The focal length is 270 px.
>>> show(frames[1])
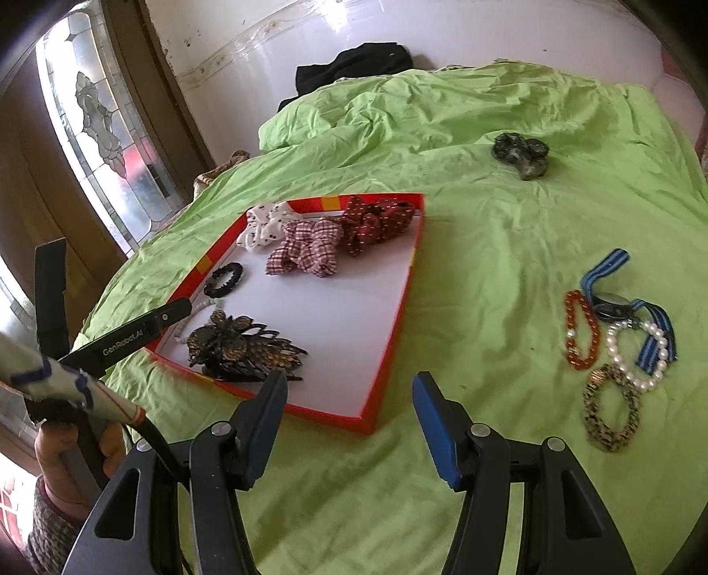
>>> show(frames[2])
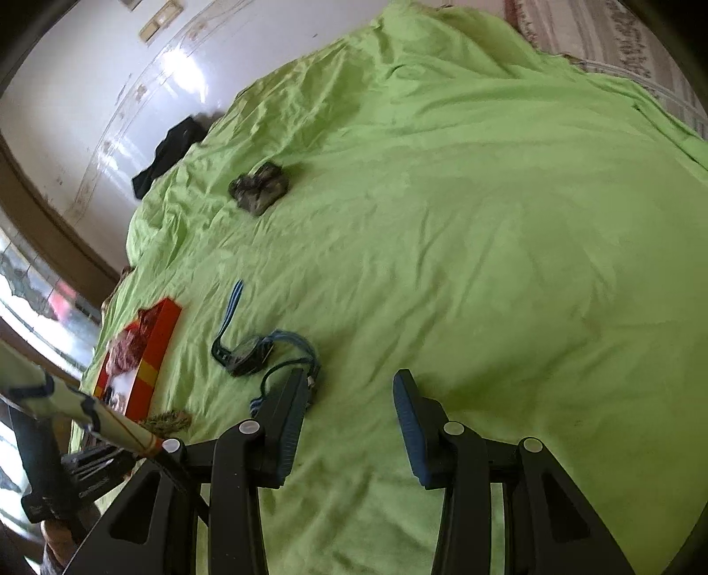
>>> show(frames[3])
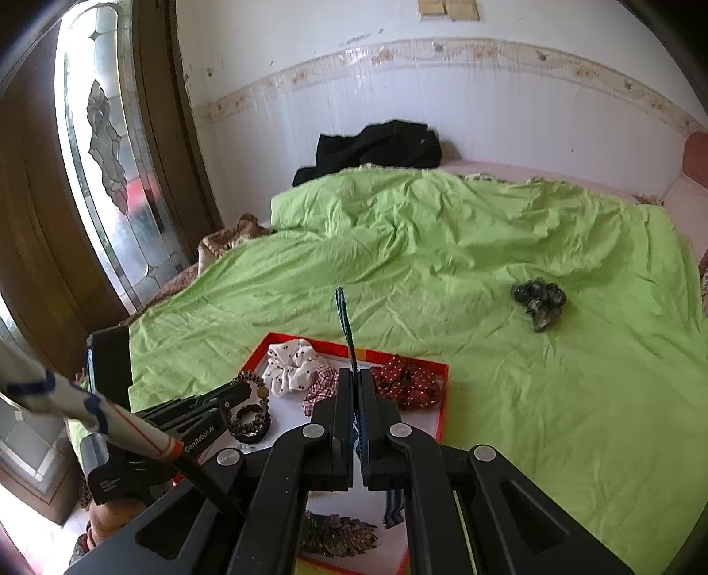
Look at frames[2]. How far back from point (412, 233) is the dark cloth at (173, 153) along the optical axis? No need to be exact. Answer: Around 39 centimetres.
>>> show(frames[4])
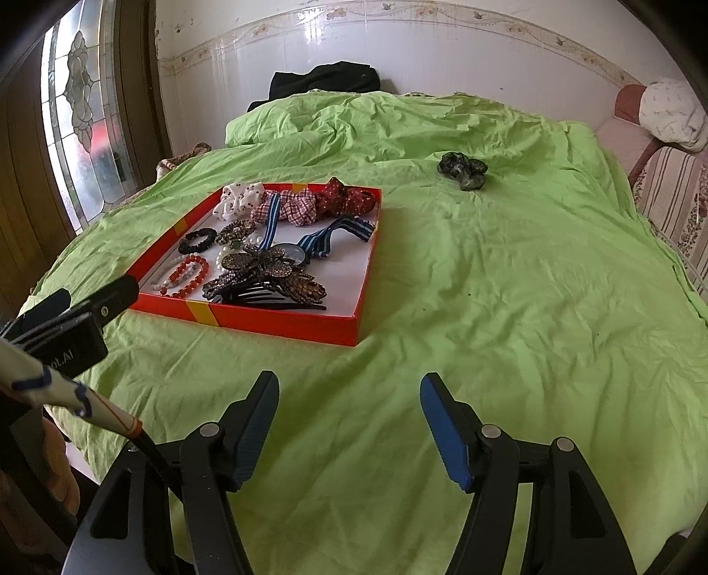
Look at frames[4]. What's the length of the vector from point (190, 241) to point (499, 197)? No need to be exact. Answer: Around 52 centimetres.
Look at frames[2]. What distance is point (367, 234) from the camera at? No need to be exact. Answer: Around 21 centimetres.
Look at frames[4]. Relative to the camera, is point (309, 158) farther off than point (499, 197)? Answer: Yes.
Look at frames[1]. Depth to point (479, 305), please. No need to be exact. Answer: Around 20 centimetres.
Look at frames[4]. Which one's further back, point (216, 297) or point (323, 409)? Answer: Point (216, 297).
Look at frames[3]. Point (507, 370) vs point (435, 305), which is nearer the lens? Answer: Point (507, 370).
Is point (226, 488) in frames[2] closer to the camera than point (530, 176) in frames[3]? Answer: Yes.
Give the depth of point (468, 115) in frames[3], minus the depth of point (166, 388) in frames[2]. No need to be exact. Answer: 32 centimetres.
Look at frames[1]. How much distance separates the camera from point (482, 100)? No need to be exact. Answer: Around 36 centimetres.
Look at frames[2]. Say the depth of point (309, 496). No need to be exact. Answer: Around 11 centimetres.
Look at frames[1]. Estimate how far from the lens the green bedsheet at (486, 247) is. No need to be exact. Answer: Around 24 centimetres.
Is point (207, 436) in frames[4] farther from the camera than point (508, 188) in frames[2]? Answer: No.
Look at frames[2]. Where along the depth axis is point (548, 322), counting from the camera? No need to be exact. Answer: Around 10 centimetres.
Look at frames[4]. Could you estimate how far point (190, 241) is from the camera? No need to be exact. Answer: Around 31 centimetres.
